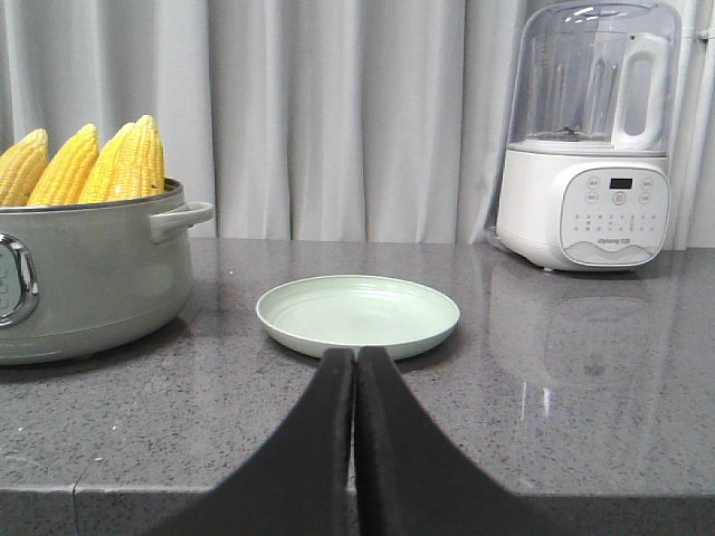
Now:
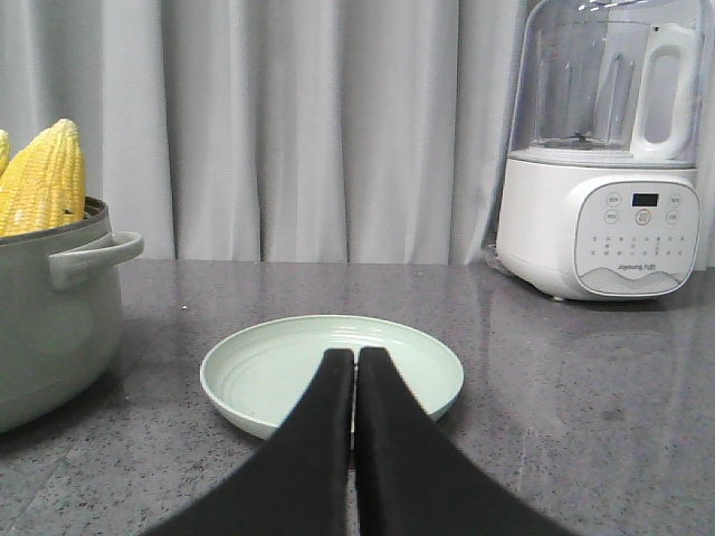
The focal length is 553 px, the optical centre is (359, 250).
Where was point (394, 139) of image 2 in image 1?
[408, 133]
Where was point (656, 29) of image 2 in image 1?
[632, 38]
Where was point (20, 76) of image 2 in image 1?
[87, 79]
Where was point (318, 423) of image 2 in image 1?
on the gripper
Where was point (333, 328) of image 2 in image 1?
[356, 286]
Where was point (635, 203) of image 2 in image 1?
[612, 186]
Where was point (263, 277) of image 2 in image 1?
[293, 252]
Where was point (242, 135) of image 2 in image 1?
[276, 130]
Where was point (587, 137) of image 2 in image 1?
[575, 131]
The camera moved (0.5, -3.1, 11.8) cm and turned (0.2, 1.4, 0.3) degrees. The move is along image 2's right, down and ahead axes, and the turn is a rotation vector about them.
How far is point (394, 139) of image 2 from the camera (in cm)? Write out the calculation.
Match in image 1: (408, 133)
Lens distortion: small
Corrected for the turn = (408, 133) rotated by (-0.2, -1.4, -0.3) degrees = (394, 135)
Shift in y = 135 - 139 = -4 px, too small to triangulate
Depth by eye ≈ 80.7 cm
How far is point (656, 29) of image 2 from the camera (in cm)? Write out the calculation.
Match in image 1: (632, 38)
Lens distortion: small
Corrected for the turn = (632, 38) rotated by (-0.2, -1.4, -0.3) degrees = (614, 41)
Shift in x = 614 - 656 = -42 px
Pixels from centre = 614 - 359 = 255 px
Depth = (focal length × move right - pixels from centre × move ahead) / shift = (553 × 0.5 - 255 × 11.8) / (-42) = (276.5 - 3009) / (-42) = -2732.5 / (-42) = 65.1 cm
